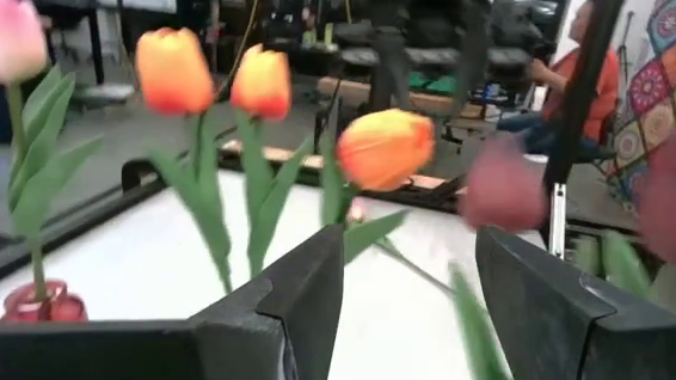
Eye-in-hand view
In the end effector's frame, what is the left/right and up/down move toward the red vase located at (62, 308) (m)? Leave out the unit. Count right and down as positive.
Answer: -0.246, 0.137
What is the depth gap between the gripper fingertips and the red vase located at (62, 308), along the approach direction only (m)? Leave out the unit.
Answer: 0.139
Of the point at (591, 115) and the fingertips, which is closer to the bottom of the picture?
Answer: the fingertips
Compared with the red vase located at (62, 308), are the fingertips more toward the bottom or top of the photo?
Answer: top
